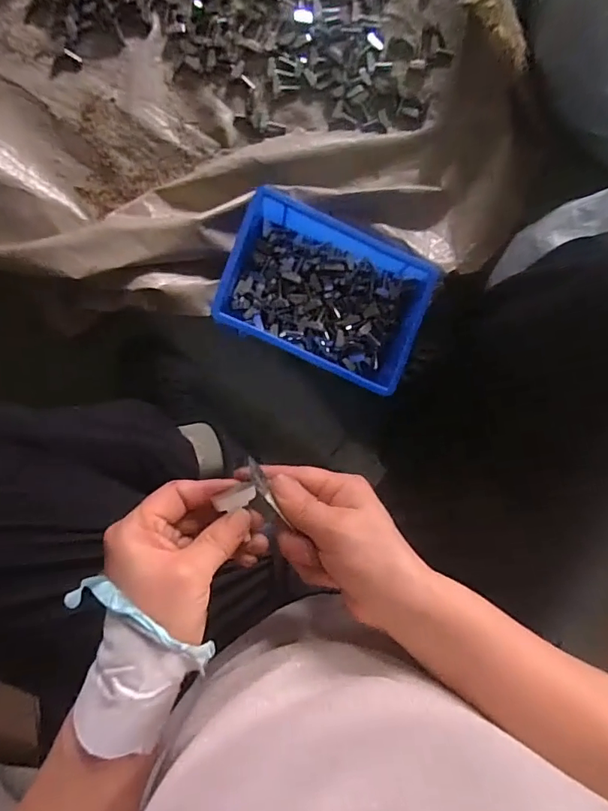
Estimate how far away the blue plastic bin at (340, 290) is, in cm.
61.9
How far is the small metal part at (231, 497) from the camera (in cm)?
29.0
